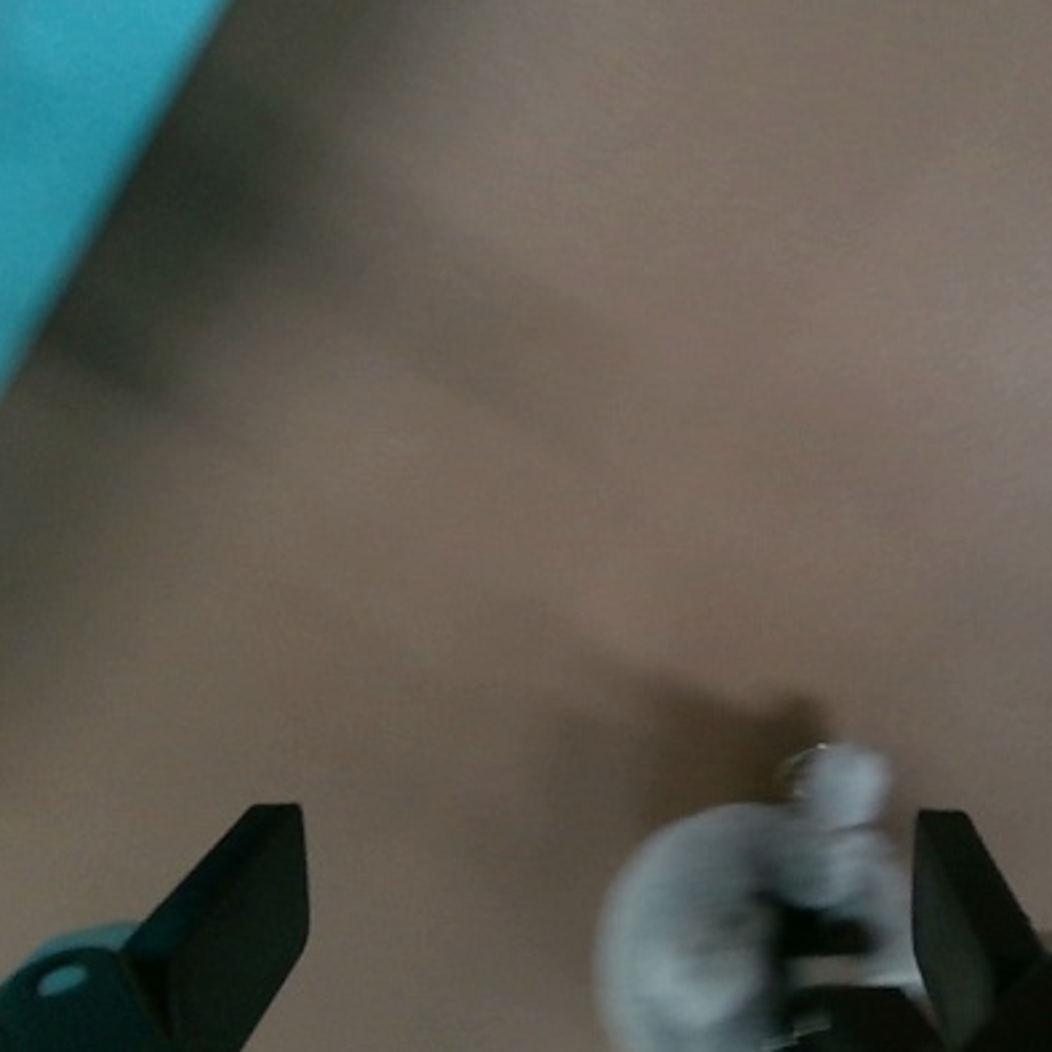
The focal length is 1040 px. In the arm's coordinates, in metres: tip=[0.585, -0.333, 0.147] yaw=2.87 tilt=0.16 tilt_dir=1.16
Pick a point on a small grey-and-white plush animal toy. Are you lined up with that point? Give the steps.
Small grey-and-white plush animal toy: at (675, 1000)
Spot straight below the gripper: (650, 559)
Gap right in the picture ~ 0.006 m
Gap up in the picture ~ -0.111 m
Picture right, in the arm's axes = (cos(yaw), sin(yaw)) = (cos(2.87), sin(2.87)) = (-0.963, 0.268)
Picture up, in the arm's axes = (-sin(yaw), cos(yaw)) = (-0.268, -0.963)
Move = gap right * picture right + gap up * picture up = 0.006 * (-0.963, 0.268) + (-0.111) * (-0.268, -0.963) = (0.024, 0.109) m
Target = tip + move = (0.585, -0.333) + (0.024, 0.109) = (0.609, -0.224) m
Length of the move = sqrt(0.024**2 + 0.109**2) = 0.112 m
Lined up (within 0.02 m)? 0.112 >= 0.02, so no
